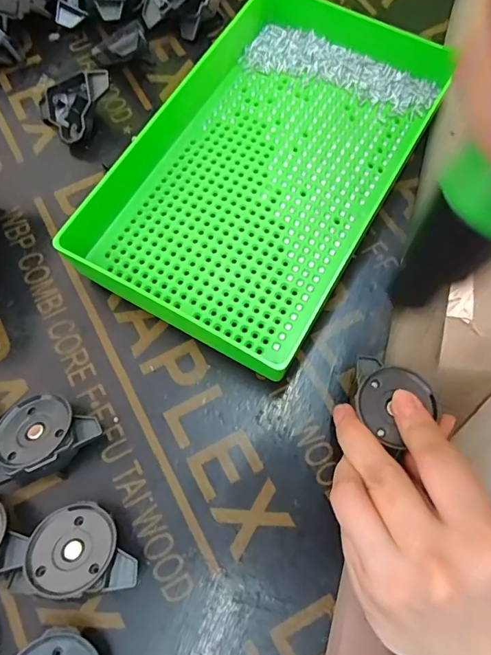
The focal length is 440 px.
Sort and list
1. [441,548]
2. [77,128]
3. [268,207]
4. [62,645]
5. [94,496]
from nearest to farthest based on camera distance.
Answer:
[441,548]
[62,645]
[94,496]
[268,207]
[77,128]

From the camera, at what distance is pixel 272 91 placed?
1.048ft

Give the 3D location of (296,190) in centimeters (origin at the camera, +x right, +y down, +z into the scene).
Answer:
(3.3, -8.7, 28.9)

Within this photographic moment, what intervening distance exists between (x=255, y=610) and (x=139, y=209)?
0.239 metres

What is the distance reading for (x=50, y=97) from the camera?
0.326 meters

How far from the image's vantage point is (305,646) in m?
0.209

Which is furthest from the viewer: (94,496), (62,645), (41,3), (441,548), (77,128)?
(41,3)

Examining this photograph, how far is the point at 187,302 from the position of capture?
265 millimetres

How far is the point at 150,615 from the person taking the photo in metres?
0.215

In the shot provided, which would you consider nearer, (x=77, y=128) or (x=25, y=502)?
(x=25, y=502)

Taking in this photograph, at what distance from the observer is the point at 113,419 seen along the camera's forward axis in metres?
0.253

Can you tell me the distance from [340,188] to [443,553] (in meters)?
0.217

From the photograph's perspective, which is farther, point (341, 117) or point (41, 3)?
point (41, 3)

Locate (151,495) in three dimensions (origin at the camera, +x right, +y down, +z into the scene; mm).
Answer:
(-51, 91, 237)

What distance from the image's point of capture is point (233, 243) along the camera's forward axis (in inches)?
10.90

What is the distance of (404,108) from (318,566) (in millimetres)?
295

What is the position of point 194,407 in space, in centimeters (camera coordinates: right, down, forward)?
(-2.9, 4.6, 25.4)

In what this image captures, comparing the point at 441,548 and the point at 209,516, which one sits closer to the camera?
the point at 441,548

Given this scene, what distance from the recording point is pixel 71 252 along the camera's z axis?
0.249 meters

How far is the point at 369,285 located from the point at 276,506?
0.144 m

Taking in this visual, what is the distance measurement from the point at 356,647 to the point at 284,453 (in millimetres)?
97

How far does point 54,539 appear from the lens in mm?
215

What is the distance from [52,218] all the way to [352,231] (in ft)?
0.644
